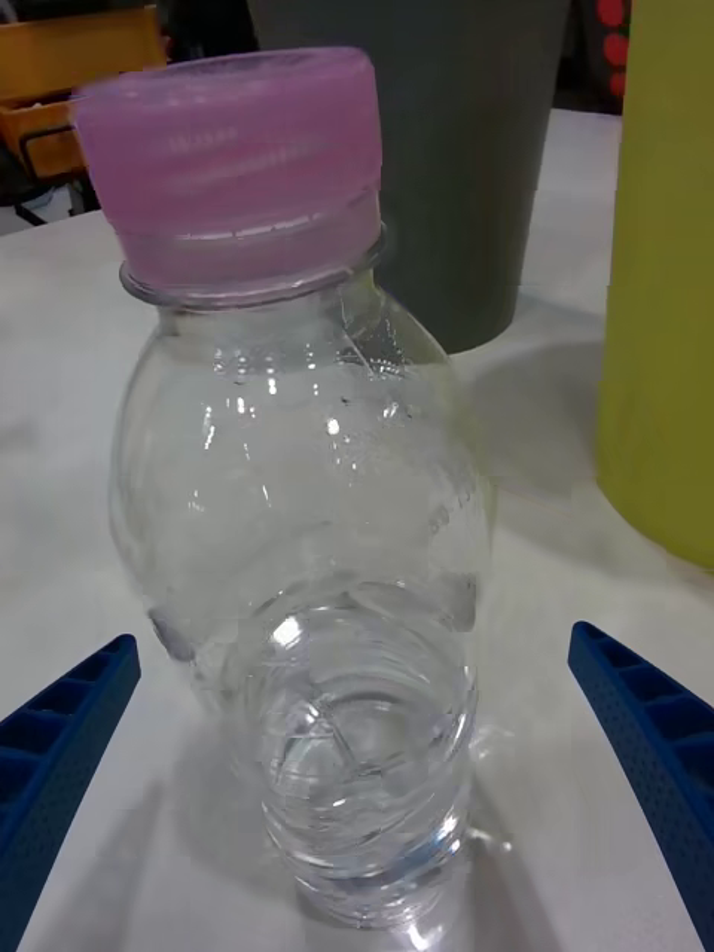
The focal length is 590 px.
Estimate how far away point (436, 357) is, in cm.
43.7
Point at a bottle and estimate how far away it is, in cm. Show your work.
Position in the image: (290, 484)
Endpoints: (114, 538), (471, 439)
Span in the image = sqrt((471 - 114)**2 + (538 - 439)**2) = 370 px
True span ~ 21.6 cm
Distance = focal length * true span / span in the image = 590 * 21.6 / 370 = 34.4 cm
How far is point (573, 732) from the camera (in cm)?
21.6
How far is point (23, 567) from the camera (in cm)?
31.3
